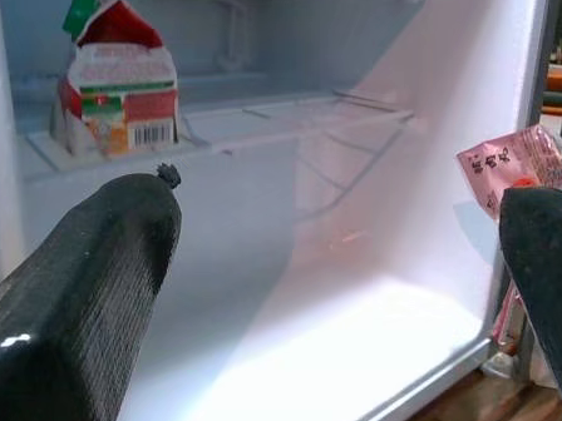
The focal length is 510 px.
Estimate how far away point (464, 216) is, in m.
0.442
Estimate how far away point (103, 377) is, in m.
0.067
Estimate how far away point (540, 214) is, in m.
0.086
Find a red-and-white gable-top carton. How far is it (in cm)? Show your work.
Pixel: (116, 80)
Edge pixels: (72, 62), (172, 62)
Size in pixels = 172 - 72 = 100 px
Actual size ≈ 6.3 cm
Distance = focal length · actual size / size in pixels = 510 · 6.3 / 100 = 32.1 cm
